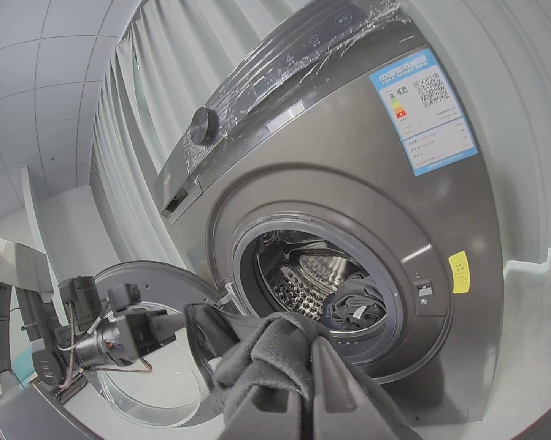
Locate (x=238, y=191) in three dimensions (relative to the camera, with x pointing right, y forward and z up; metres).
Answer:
(-0.059, 0.312, 0.046)

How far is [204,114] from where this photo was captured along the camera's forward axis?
28.5 cm

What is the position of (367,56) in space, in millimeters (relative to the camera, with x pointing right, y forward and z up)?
(85, 148, 164)

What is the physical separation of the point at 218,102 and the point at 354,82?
0.20m

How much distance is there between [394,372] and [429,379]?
0.213ft

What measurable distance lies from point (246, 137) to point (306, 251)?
0.47 meters

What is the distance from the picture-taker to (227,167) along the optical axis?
0.30m

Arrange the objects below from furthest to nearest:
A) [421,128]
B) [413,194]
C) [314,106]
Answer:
1. [314,106]
2. [413,194]
3. [421,128]

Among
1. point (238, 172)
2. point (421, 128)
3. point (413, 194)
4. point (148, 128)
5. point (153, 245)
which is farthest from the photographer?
point (153, 245)

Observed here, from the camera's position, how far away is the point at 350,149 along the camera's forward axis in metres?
0.19

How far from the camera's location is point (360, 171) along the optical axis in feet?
0.64

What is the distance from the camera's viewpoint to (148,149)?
53.31 inches

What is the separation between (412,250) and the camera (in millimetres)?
191

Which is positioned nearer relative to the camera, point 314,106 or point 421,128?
point 421,128

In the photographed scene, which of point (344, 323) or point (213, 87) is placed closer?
point (344, 323)

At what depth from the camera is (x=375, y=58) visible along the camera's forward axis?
0.15 m

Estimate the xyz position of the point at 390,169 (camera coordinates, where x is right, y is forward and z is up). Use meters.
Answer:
(0.115, 0.177, 0.053)

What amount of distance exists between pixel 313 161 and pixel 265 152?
6.7cm

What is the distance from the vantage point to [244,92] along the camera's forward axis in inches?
9.39

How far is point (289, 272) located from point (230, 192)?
0.44 m

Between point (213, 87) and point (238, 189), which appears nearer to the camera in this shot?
point (238, 189)

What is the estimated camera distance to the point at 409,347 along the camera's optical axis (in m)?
0.23

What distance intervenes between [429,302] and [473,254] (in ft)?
0.28
